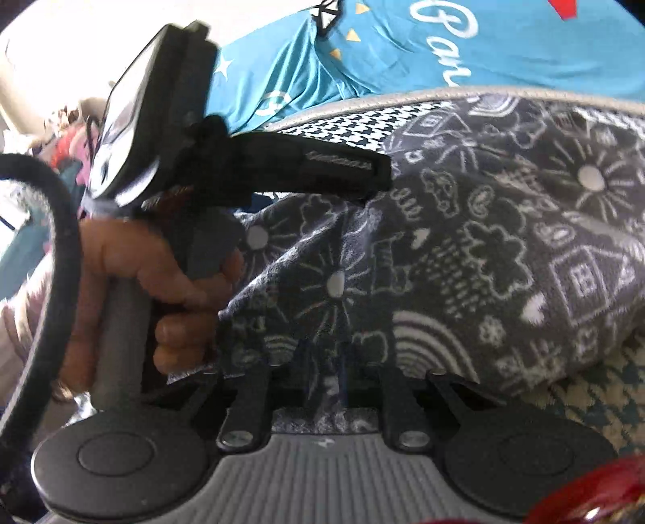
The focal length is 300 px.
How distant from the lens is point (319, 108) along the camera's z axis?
1.248 feet

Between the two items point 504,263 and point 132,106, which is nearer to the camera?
point 132,106

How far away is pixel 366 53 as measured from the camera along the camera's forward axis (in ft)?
1.03

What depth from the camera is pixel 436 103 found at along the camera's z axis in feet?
0.97

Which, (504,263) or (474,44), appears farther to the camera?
(474,44)

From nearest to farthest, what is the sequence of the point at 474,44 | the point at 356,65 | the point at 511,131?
1. the point at 511,131
2. the point at 474,44
3. the point at 356,65

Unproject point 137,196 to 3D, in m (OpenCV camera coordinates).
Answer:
(-0.076, -0.033, 0.102)

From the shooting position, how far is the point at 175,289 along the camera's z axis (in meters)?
0.13

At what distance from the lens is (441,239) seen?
138mm

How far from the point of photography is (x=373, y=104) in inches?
13.24

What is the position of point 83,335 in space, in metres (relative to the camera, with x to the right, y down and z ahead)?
(-0.106, 0.025, 0.099)

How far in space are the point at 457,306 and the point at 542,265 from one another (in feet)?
0.14

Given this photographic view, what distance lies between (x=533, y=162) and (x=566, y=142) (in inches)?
1.18

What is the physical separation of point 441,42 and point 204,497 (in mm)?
432

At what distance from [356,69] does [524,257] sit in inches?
13.96

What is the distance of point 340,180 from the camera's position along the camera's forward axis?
0.15 metres

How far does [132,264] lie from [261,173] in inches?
2.80

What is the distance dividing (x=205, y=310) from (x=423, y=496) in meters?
0.13

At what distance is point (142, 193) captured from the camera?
10.2cm

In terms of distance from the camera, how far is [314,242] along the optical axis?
19.0 cm

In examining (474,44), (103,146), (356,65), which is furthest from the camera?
(356,65)

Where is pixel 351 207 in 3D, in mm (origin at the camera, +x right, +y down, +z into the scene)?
(17, -45, 191)
